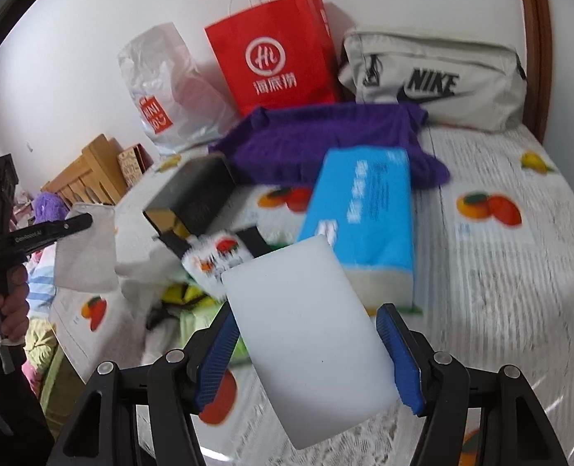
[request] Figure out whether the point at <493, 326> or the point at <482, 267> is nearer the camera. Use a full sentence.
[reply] Of the point at <482, 267> and the point at <493, 326>, the camera is closer to the point at <493, 326>.
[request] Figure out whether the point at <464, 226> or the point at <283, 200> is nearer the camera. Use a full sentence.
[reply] Of the point at <283, 200> and the point at <464, 226>, the camera is closer to the point at <464, 226>.
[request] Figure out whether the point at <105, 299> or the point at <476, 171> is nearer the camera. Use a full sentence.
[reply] Of the point at <476, 171> and the point at <105, 299>, the camera is closer to the point at <476, 171>.
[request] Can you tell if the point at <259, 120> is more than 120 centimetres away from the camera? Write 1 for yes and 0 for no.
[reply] 0
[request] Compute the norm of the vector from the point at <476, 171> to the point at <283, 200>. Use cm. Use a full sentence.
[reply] Measured in 3D, the distance from the point at <476, 171> to the point at <283, 200> is 26.1 centimetres.
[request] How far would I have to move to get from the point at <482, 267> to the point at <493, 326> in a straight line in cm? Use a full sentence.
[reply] Between the point at <482, 267> and the point at <493, 326>, the distance is 5.8 centimetres.
